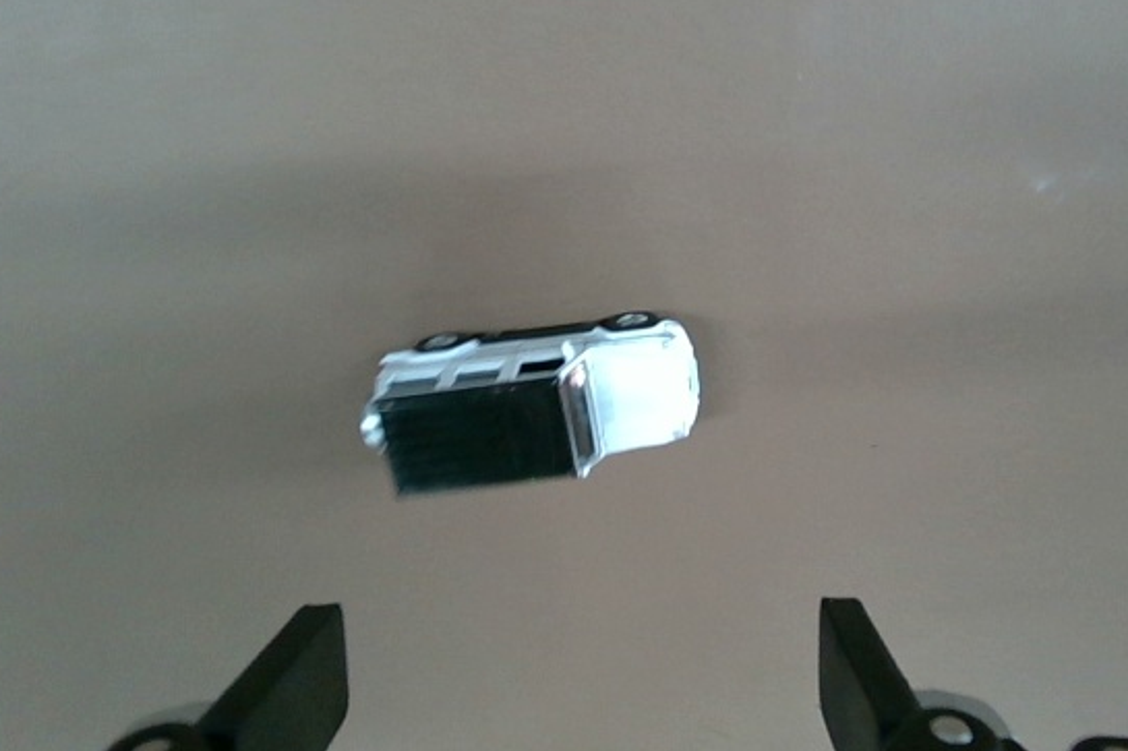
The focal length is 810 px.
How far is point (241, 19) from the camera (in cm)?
28.9
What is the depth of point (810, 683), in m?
0.401
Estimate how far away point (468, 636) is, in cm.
38.7
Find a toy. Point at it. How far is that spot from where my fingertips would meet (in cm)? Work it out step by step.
Where the fingertips would meet: at (587, 616), depth ≈ 16.4 cm
Toy: at (535, 412), depth ≈ 28.1 cm
Forward = object depth − fingertip depth = 28.1 − 16.4 = 11.7 cm
Right of the fingertips ≈ -2.6 cm
Down from the fingertips ≈ -2.7 cm
Total distance = √(forward² + right² + down²) = √(11.7² + (-2.6)² + (-2.7)²) = 12.3 cm
